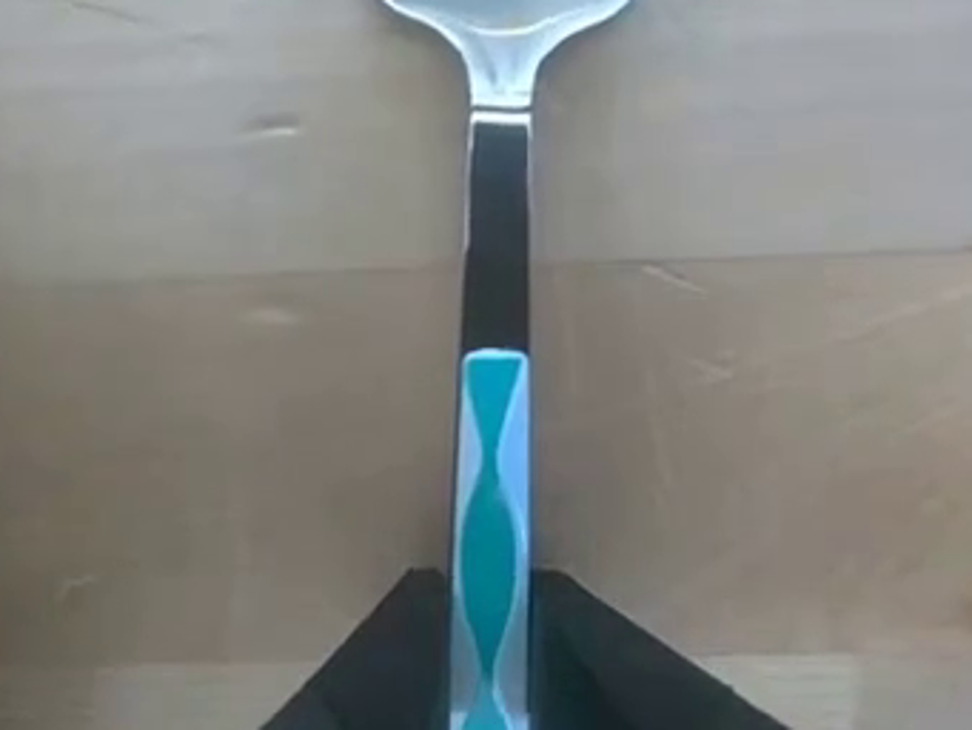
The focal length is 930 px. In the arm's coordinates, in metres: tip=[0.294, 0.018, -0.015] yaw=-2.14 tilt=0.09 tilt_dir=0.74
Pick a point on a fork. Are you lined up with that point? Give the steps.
Fork: pixel (491, 480)
Spot straight below the gripper: (502, 607)
Gap right in the picture ≈ -0.002 m
Gap up in the picture ≈ 0.018 m
Picture right, in the arm's axes = (cos(yaw), sin(yaw)) = (cos(-2.14), sin(-2.14)) = (-0.539, -0.842)
Picture up, in the arm's axes = (-sin(yaw), cos(yaw)) = (0.842, -0.539)
Move = gap right × picture right + gap up × picture up = -0.002 × (-0.539, -0.842) + 0.018 × (0.842, -0.539) = (0.016, -0.008) m
New position = tip + move = (0.294, 0.018) + (0.016, -0.008) = (0.310, 0.010) m
Length of the move = √(0.016² + (-0.008)²) = 0.018 m
Lined up (within 0.02 m)? 0.018 < 0.02, so yes
